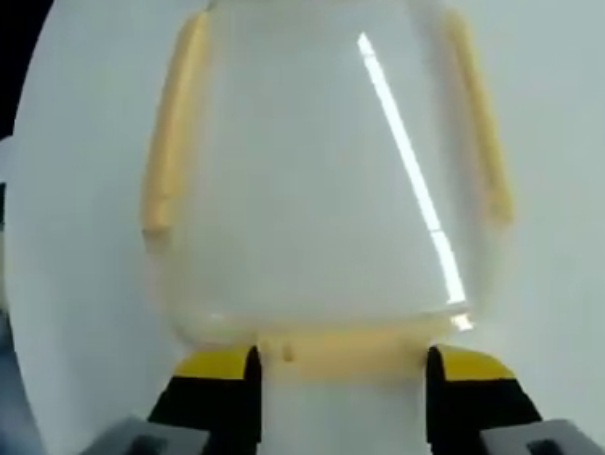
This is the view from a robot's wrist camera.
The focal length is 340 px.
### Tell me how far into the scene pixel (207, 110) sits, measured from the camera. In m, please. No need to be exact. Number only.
0.15

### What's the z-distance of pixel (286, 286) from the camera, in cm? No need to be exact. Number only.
13

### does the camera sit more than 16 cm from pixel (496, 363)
Nope.

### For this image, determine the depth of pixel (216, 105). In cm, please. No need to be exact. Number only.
15

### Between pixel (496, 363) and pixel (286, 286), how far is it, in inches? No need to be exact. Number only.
3

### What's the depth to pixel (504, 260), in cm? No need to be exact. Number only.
13

